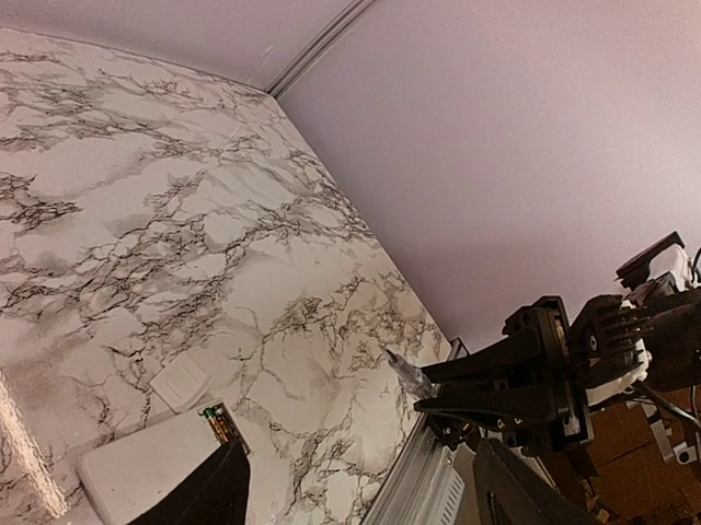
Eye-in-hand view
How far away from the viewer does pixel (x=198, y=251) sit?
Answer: 14.0 inches
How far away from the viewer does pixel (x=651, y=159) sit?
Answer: 21.3 inches
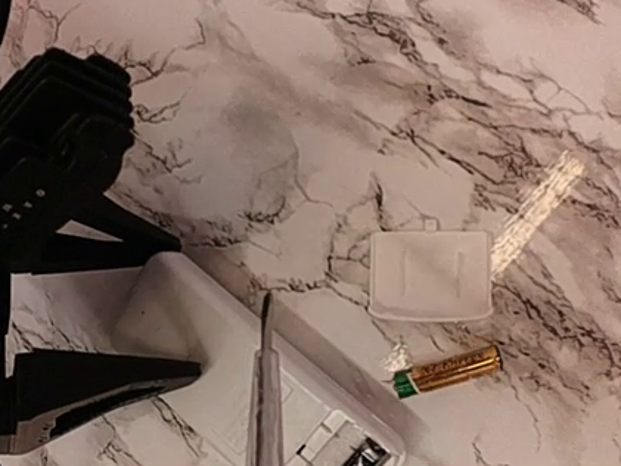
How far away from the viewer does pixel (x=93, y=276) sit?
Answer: 9.3 inches
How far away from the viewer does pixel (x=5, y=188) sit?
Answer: 3.5 inches
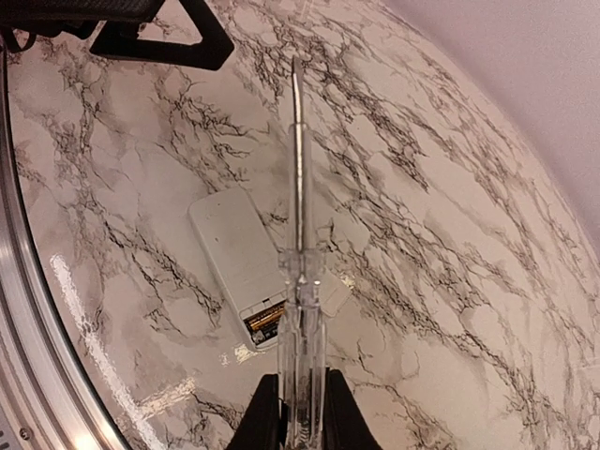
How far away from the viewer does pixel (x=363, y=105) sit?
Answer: 15.3 inches
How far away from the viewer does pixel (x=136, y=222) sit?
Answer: 10.0 inches
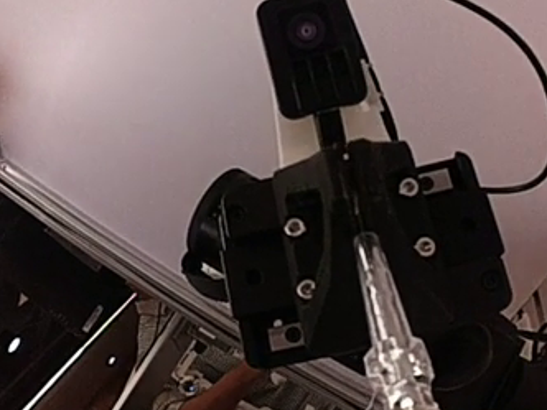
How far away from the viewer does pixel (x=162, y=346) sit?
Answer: 38.3 inches
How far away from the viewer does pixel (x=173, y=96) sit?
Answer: 25.7 inches
